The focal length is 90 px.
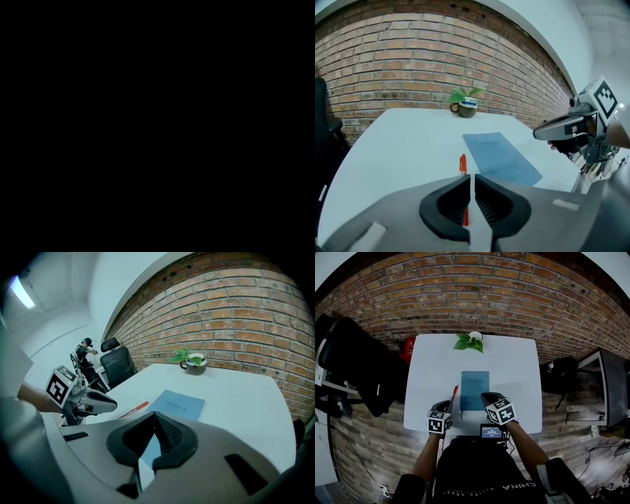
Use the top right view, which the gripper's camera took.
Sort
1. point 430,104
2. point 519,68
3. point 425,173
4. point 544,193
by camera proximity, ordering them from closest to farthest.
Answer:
point 544,193, point 425,173, point 430,104, point 519,68

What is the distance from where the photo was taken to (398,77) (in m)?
0.385

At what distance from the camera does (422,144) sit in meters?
0.213

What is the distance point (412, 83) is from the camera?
43.5 centimetres

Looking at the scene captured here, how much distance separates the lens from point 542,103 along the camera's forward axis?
0.914 metres

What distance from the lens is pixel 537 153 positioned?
0.292 m

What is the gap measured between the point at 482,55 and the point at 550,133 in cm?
58.9

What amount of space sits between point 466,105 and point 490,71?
1.190ft

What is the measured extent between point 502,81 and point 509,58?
190 millimetres

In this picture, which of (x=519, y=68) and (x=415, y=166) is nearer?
(x=415, y=166)

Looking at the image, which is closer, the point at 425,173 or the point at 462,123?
the point at 425,173

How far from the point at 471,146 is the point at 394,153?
195 millimetres

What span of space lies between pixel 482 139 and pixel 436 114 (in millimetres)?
245

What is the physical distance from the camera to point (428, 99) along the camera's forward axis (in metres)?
0.513

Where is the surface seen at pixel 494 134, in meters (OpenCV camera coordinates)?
(0.082, 0.030, 0.325)

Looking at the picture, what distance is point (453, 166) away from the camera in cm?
17.9

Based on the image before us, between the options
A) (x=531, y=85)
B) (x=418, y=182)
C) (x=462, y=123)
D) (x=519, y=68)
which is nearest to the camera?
(x=418, y=182)

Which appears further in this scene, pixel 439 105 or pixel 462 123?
pixel 439 105

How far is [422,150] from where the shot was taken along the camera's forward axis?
0.196 metres

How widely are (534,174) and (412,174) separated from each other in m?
0.292

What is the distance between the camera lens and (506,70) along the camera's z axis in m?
0.587

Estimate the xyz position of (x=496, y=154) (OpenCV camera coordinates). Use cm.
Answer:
(6.5, 7.9, 23.1)

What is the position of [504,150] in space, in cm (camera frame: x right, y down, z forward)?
(9.7, 7.3, 25.5)
